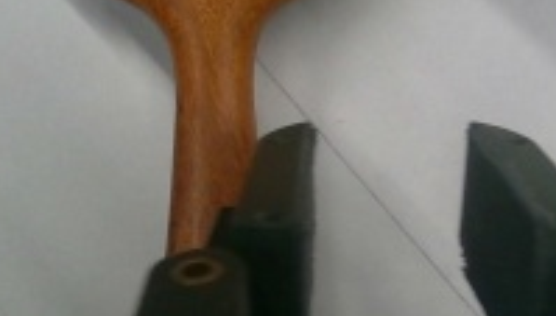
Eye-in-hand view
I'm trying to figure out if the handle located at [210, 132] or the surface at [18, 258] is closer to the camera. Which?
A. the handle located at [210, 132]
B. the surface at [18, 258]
A
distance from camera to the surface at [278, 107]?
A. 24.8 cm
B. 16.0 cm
B
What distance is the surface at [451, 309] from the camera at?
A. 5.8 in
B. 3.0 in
A
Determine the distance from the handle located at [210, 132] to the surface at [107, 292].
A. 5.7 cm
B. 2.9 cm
A
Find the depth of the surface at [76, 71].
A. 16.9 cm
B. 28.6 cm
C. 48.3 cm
A
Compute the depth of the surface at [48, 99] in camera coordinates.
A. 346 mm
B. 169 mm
B
